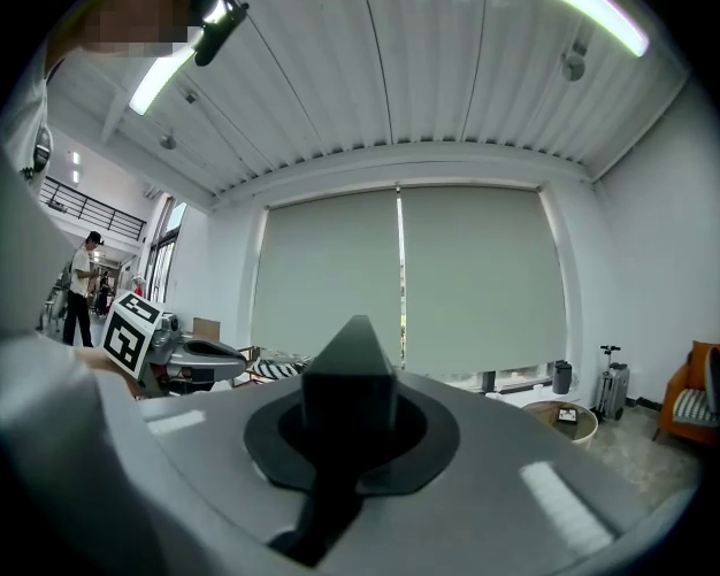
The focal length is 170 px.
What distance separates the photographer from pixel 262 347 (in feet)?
6.049

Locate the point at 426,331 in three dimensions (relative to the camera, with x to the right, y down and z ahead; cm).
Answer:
(58.5, 39.0, 146.8)

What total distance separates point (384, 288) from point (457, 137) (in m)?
1.748

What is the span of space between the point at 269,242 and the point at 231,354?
2.174m

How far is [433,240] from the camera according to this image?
156.7 centimetres

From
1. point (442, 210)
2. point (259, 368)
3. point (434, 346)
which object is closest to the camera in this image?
point (259, 368)

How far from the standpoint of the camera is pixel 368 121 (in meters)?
1.258

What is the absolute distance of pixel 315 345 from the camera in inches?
66.52

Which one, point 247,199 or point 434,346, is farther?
point 247,199

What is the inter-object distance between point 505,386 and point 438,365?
0.794m

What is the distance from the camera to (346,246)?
5.803 ft

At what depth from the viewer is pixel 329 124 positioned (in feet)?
4.259

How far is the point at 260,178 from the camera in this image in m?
1.901

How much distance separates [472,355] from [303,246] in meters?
2.039

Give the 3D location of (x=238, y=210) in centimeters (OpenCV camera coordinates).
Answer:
(-171.5, -107.8, 204.6)

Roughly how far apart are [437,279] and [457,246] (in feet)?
1.266

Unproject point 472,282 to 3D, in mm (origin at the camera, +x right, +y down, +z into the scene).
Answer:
(1021, -48, 1426)

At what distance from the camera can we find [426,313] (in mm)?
1492

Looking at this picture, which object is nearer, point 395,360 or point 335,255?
point 395,360

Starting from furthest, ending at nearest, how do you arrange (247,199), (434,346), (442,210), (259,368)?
(247,199) → (442,210) → (434,346) → (259,368)

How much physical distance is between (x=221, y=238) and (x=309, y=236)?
1415 millimetres

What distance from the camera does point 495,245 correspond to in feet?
4.629

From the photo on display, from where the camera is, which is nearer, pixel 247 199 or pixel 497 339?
pixel 497 339
